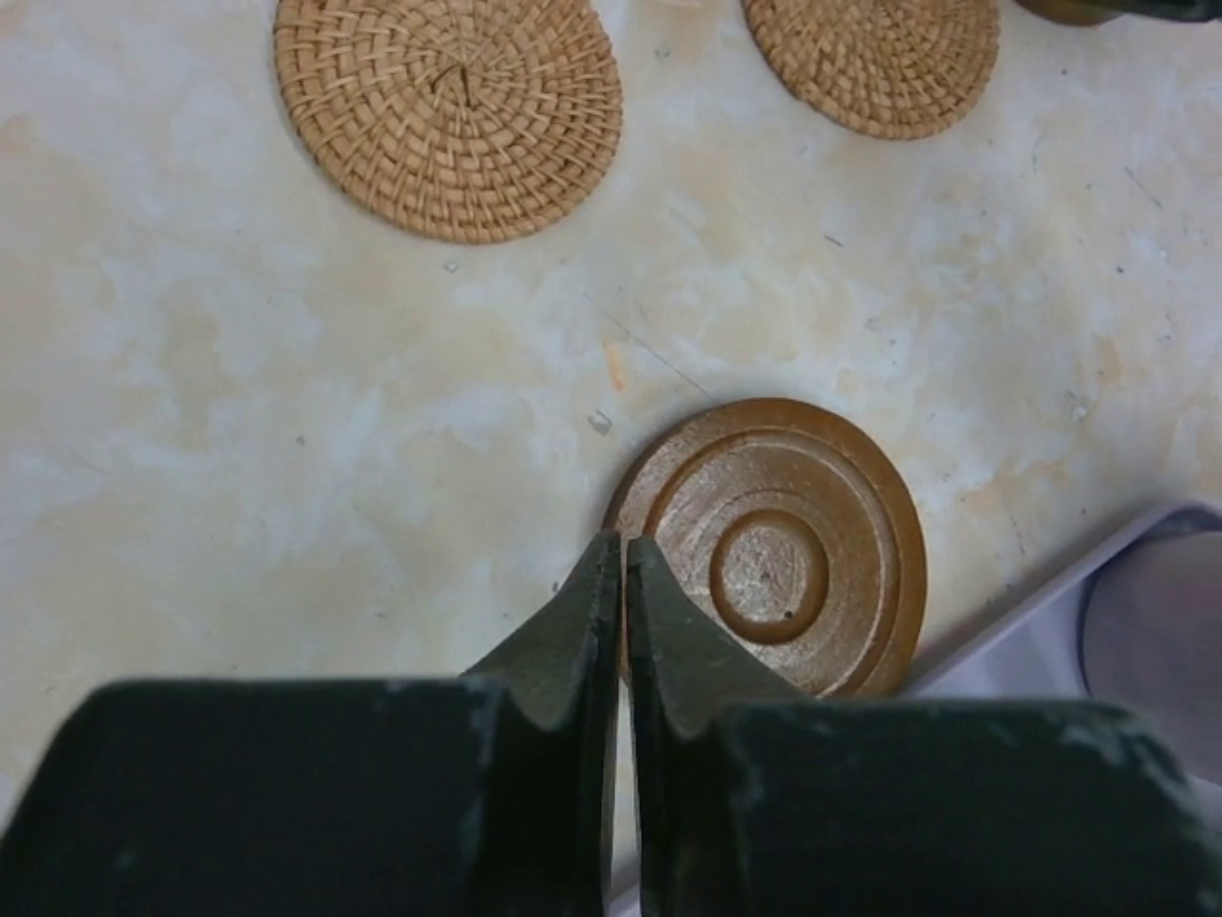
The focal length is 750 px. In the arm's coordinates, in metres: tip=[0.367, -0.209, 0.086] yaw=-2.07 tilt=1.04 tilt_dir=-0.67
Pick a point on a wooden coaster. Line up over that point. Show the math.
Wooden coaster: pixel (778, 514)
Where the gripper would land: (561, 559)
Gap right in the image: about 0.068 m
Gap up in the image: about 0.014 m
Image right, in the arm's axes = (cos(yaw), sin(yaw)) = (cos(-2.07), sin(-2.07)) = (-0.479, -0.878)
Image up, in the arm's axes = (-sin(yaw), cos(yaw)) = (0.878, -0.479)
Move = gap right * image right + gap up * image up = 0.068 * (-0.479, -0.878) + 0.014 * (0.878, -0.479) = (-0.020, -0.066) m
New position = tip + move = (0.367, -0.209) + (-0.020, -0.066) = (0.347, -0.275) m
Distance to move = sqrt((-0.020)^2 + (-0.066)^2) = 0.069 m
Lined up before the move (within 0.02 m)? 0.069 >= 0.02, so no
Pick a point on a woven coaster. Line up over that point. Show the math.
Woven coaster: pixel (464, 115)
Where the gripper would land: (561, 559)
Gap right in the image: about -0.032 m
Gap up in the image: about 0.125 m
Image right, in the arm's axes = (cos(yaw), sin(yaw)) = (cos(-2.07), sin(-2.07)) = (-0.479, -0.878)
Image up, in the arm's axes = (-sin(yaw), cos(yaw)) = (0.878, -0.479)
Move = gap right * image right + gap up * image up = -0.032 * (-0.479, -0.878) + 0.125 * (0.878, -0.479) = (0.125, -0.032) m
New position = tip + move = (0.367, -0.209) + (0.125, -0.032) = (0.492, -0.241) m
Distance to move = sqrt(0.125^2 + (-0.032)^2) = 0.129 m
Lined up before the move (within 0.02 m)? 0.129 >= 0.02, so no
